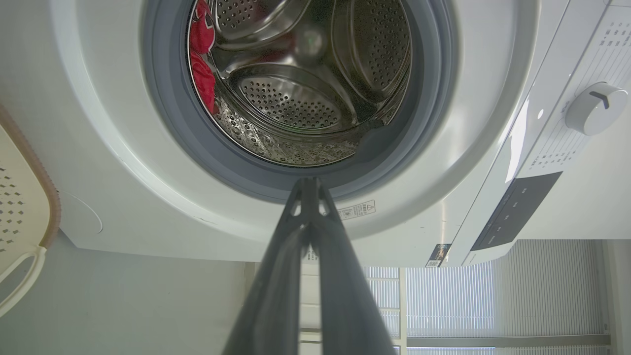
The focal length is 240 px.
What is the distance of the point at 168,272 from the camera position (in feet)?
2.642

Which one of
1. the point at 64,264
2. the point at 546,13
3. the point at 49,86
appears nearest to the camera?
the point at 546,13

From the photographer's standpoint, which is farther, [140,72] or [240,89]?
[240,89]

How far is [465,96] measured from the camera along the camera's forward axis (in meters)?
0.276

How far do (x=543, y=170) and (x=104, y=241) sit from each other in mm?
735

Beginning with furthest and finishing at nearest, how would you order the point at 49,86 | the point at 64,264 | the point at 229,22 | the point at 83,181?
the point at 229,22 > the point at 64,264 > the point at 83,181 > the point at 49,86

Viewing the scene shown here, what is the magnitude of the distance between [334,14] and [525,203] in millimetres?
540

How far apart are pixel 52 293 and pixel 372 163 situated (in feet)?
2.143

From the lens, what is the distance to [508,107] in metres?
0.265

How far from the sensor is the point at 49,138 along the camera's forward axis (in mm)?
312

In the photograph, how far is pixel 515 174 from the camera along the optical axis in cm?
32.1

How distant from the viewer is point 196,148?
33.3 cm

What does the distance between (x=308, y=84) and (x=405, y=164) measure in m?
0.432

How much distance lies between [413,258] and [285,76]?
537 mm

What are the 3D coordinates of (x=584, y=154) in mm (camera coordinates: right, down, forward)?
(368, -23, 310)

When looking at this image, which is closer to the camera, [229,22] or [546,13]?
[546,13]

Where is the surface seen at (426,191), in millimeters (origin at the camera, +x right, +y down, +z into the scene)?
(163, 30, 351)

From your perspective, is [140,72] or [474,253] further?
[474,253]

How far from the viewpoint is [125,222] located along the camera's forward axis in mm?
404

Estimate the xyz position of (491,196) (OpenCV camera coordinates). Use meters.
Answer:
(0.256, 0.036, 0.342)

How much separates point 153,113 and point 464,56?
0.374 metres

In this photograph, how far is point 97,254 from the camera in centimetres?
54.5

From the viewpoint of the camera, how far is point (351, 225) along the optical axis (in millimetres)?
404
